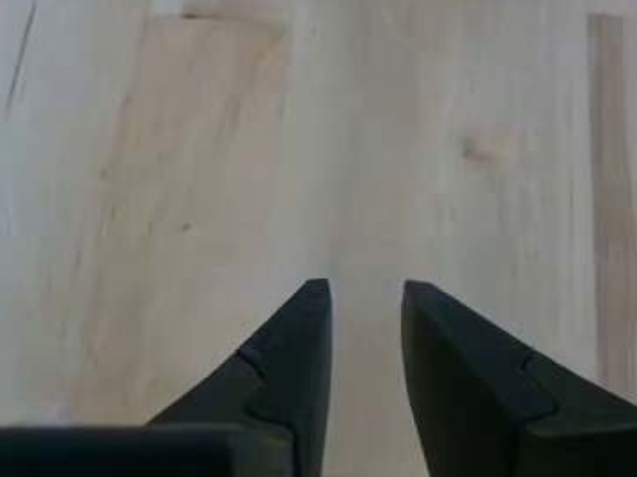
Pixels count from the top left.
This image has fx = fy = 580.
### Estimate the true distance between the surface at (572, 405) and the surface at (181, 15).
Straight line: 5.9 in.

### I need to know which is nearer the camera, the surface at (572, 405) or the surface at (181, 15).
The nearer one is the surface at (572, 405).

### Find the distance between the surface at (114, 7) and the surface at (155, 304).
I get 3.5 in.

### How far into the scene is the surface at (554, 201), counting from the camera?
Depth: 6.2 in.

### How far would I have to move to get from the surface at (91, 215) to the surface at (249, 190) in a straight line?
I'd say 1.7 in.

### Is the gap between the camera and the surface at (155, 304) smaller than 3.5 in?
no

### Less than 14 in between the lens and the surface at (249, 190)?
yes

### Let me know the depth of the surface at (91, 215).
It's 6.2 in away.

